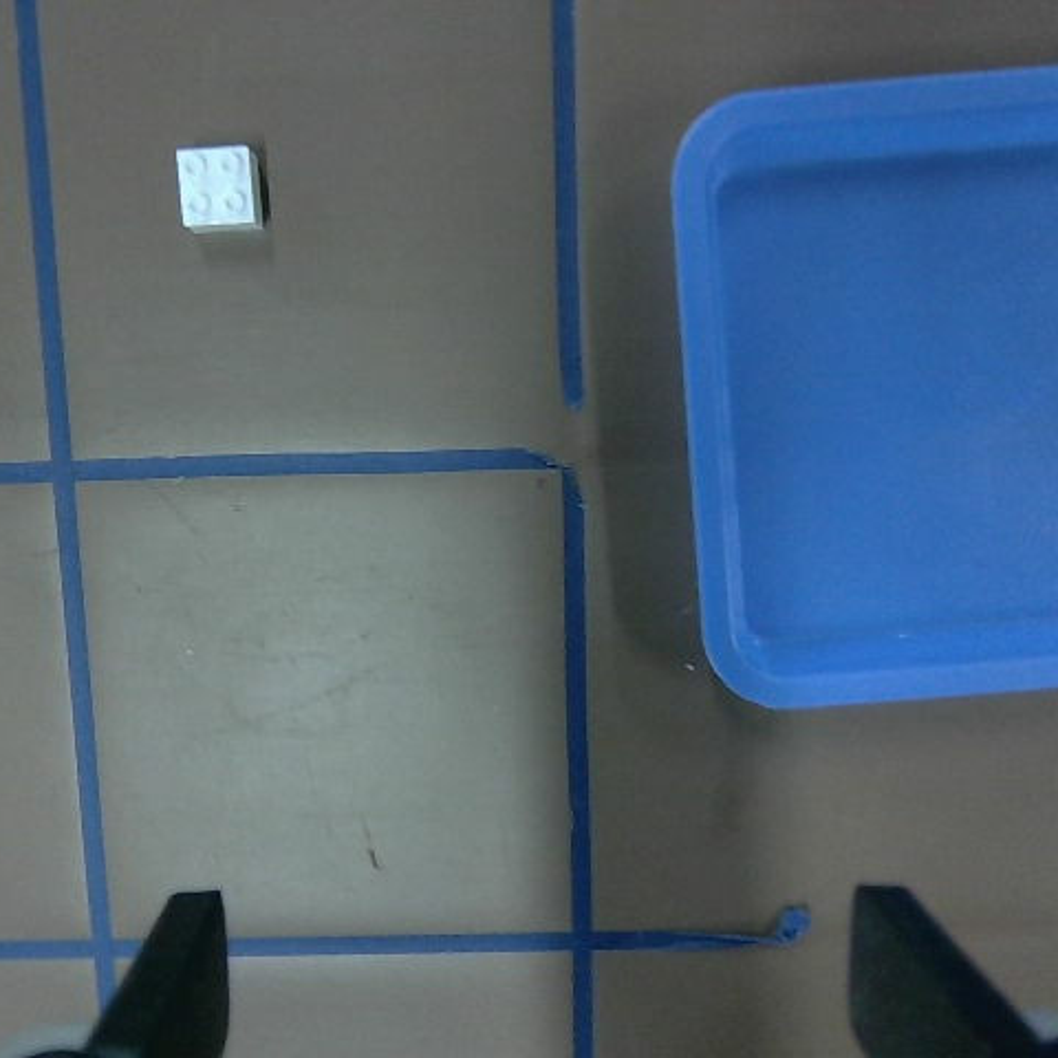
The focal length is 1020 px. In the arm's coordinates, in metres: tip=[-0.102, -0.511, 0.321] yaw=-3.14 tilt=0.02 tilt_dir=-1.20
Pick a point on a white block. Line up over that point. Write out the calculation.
White block: at (221, 186)
Spot straight below the gripper: (501, 588)
Offset right in the image ≈ -0.121 m
Offset up in the image ≈ 0.185 m
Image right, in the arm's axes = (cos(yaw), sin(yaw)) = (cos(-3.14), sin(-3.14)) = (-1.000, -0.002)
Image up, in the arm's axes = (-sin(yaw), cos(yaw)) = (0.002, -1.000)
Move = offset right × image right + offset up × image up = -0.121 × (-1.000, -0.002) + 0.185 × (0.002, -1.000) = (0.121, -0.185) m
New position = tip + move = (-0.102, -0.511) + (0.121, -0.185) = (0.019, -0.696) m
Length of the move = √(0.121² + (-0.185)²) = 0.221 m
Lined up before the move (within 0.02 m)? 0.221 ≥ 0.02, so no
